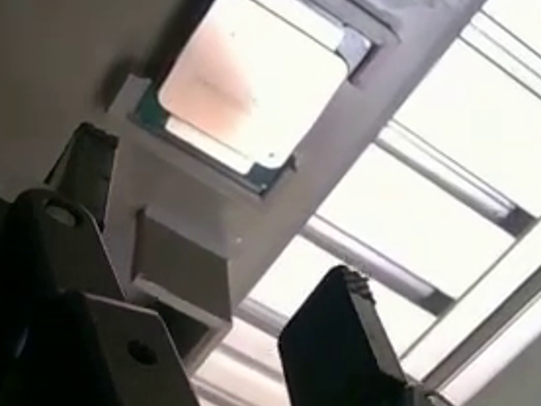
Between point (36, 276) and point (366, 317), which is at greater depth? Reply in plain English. Point (366, 317) is the farther one.
